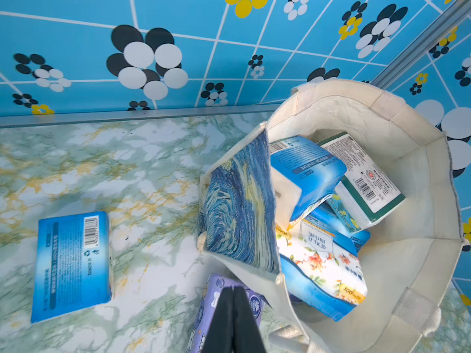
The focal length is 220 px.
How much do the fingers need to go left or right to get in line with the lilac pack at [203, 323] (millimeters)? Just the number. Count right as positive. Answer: -9
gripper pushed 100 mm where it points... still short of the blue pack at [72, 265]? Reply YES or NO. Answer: YES.
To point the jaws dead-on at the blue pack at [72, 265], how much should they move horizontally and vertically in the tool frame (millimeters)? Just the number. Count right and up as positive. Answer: (-230, -166)
